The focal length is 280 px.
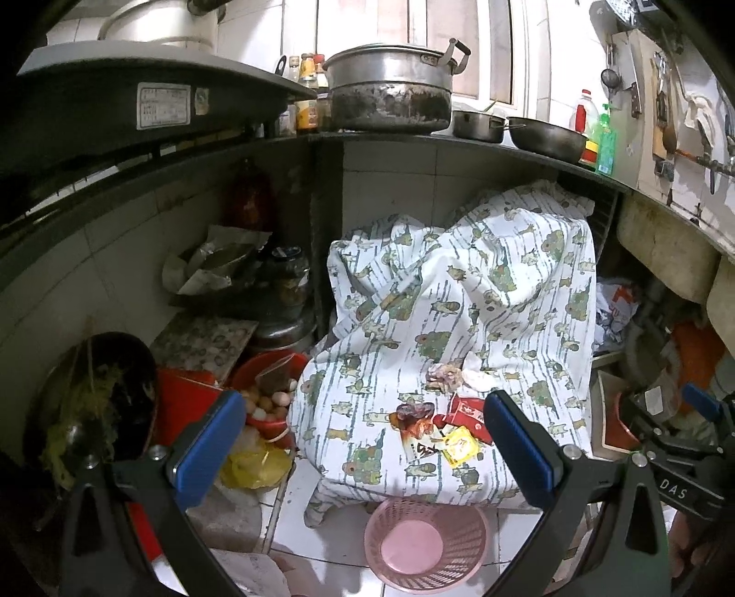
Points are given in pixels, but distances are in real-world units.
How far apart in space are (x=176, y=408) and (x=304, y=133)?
67.6cm

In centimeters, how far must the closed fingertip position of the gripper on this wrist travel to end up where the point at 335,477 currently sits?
35.9

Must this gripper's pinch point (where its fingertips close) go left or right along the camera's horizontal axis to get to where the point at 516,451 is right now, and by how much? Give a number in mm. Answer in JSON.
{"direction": "right", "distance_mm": 54}

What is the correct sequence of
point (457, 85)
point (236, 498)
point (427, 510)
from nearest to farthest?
point (236, 498) < point (427, 510) < point (457, 85)

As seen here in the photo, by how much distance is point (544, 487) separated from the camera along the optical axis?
0.058m

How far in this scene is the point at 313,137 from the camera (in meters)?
0.463

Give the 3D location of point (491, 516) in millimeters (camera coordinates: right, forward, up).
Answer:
(348, 562, -570)

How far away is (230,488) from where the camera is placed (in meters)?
0.465

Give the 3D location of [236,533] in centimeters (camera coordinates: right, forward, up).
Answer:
(-29.6, 44.1, -51.5)

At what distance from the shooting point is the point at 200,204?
0.746 m

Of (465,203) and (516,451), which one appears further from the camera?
(465,203)

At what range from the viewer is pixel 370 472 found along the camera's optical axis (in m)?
0.405

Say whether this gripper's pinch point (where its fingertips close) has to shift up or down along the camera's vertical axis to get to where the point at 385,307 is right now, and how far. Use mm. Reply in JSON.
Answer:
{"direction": "up", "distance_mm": 38}

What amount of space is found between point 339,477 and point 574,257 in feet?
2.226

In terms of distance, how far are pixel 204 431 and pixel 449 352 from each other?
53.4 cm

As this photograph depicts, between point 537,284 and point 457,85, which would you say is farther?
point 457,85

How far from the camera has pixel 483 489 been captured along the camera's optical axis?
1.224ft

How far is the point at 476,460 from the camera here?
0.412 m

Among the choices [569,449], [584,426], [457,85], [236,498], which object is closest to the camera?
[569,449]

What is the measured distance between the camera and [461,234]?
61.7cm

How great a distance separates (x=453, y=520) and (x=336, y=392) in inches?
16.42

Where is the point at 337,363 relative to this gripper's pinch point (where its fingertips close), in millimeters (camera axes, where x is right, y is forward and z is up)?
(-57, 438, -77)

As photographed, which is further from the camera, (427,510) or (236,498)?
(427,510)

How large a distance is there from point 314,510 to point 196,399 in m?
0.320

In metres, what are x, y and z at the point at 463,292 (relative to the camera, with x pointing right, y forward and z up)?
(0.176, 0.484, 0.031)

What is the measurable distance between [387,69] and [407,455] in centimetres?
65.8

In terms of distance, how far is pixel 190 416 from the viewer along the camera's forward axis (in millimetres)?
332
